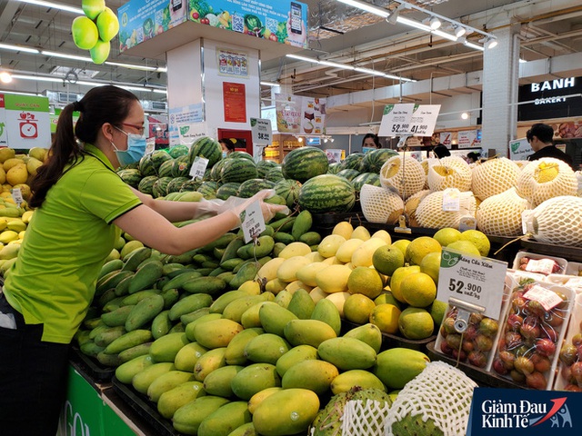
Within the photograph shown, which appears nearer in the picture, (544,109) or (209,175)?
(209,175)

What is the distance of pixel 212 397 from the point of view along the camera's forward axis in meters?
1.33

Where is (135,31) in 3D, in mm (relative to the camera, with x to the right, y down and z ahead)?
(-1917, -2310, 5469)

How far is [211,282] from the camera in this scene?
6.36 ft

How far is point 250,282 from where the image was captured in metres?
1.86

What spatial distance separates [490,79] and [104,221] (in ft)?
36.6

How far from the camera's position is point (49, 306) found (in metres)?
1.75

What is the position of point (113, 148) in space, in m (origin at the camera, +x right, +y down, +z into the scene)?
(-0.75, -0.29, 1.86)

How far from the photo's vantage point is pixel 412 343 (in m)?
1.32

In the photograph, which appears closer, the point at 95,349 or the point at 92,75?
the point at 95,349

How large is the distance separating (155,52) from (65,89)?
16.1 metres

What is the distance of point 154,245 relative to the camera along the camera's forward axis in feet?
5.23

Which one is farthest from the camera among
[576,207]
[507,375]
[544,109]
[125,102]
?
[544,109]

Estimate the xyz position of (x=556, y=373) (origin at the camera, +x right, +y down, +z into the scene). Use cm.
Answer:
(61, 36, 101)

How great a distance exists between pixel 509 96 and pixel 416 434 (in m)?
11.3

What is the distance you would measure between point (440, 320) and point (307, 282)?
0.55m

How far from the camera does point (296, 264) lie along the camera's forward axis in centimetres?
185

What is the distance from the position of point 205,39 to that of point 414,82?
1307 cm

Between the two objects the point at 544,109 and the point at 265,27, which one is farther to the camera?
the point at 544,109

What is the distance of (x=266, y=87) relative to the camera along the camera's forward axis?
63.5 ft

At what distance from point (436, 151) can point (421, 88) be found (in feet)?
35.3

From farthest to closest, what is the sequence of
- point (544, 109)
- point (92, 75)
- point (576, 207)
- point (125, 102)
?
point (92, 75), point (544, 109), point (125, 102), point (576, 207)

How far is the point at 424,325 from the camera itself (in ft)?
4.39
